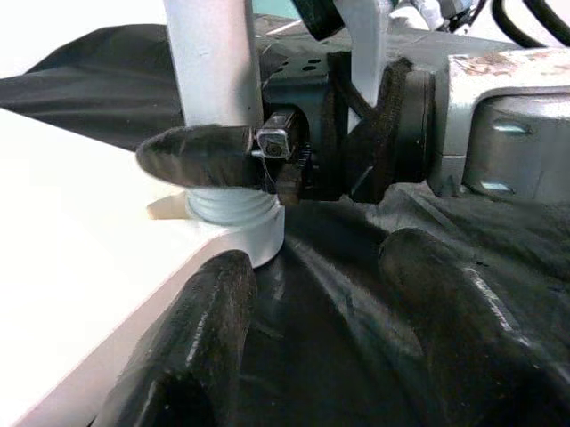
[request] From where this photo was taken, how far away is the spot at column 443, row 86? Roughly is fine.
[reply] ~12 centimeters
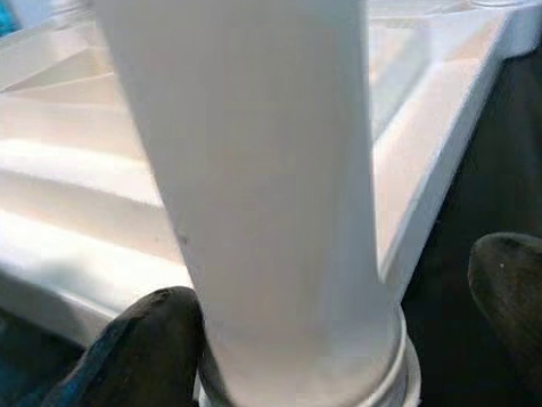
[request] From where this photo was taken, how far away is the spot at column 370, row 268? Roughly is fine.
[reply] ~8 centimeters
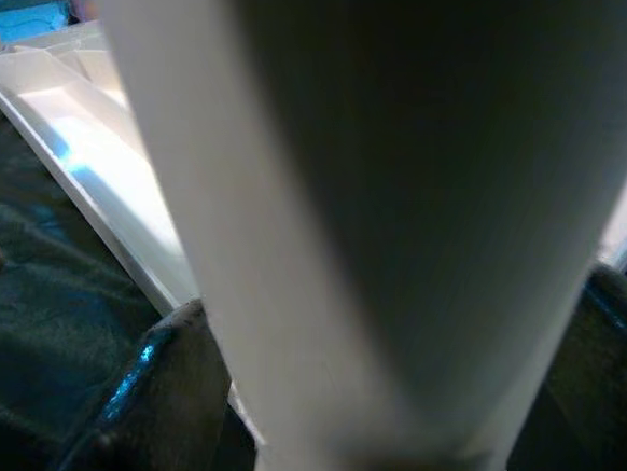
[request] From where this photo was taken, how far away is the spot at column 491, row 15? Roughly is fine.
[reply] ~4 centimeters
